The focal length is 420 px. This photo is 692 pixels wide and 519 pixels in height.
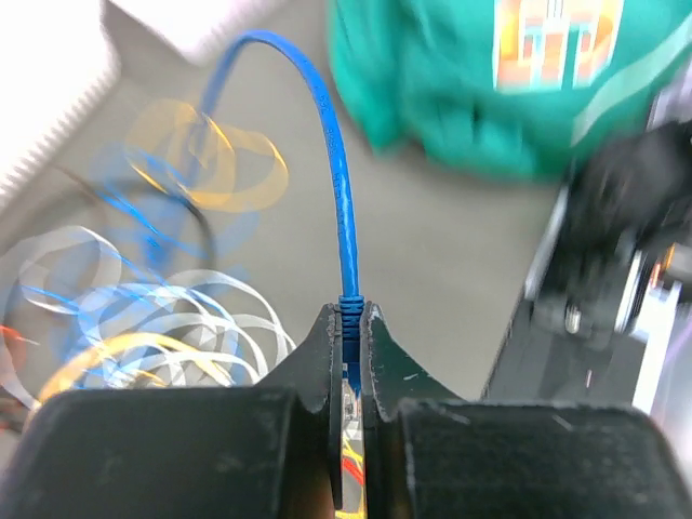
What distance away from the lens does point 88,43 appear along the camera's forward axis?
0.450 meters

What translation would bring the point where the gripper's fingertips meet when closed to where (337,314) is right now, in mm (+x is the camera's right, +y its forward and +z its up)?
(-5, -18, 2)

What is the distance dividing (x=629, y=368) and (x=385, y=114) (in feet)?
1.058

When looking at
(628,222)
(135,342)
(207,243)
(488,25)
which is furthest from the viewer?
(207,243)

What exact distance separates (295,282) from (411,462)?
1.238 ft

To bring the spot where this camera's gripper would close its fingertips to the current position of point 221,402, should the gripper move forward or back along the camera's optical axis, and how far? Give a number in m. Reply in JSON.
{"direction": "back", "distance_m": 0.116}

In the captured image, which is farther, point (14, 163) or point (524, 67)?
point (14, 163)

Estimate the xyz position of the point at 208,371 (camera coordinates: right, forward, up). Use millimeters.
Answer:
(-128, 376, -99)

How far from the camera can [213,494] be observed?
29mm

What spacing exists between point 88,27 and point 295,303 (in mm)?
365

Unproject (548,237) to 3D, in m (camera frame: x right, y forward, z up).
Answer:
(0.192, 0.410, 0.022)

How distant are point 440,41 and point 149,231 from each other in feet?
1.078

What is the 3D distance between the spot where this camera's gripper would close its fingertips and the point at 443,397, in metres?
0.116

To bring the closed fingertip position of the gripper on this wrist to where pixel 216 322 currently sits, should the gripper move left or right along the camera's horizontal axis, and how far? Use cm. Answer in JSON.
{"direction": "left", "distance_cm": 12.7}

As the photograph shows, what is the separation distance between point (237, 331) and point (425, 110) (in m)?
0.266

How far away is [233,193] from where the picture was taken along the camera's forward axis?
44.1 centimetres

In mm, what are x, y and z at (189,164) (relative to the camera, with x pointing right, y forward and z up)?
(-175, 454, 103)

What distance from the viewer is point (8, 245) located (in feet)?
1.412

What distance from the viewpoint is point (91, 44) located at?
1.497 ft

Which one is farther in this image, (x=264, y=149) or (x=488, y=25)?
(x=264, y=149)

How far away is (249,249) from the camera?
419 millimetres

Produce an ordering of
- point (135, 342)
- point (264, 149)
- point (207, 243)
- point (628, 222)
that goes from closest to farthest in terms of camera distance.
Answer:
point (628, 222) < point (135, 342) < point (207, 243) < point (264, 149)

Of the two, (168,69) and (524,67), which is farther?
(168,69)

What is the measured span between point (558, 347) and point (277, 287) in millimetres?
262

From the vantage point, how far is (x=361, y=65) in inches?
16.33

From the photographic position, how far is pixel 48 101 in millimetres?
437

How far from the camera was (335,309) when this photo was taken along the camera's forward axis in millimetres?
137
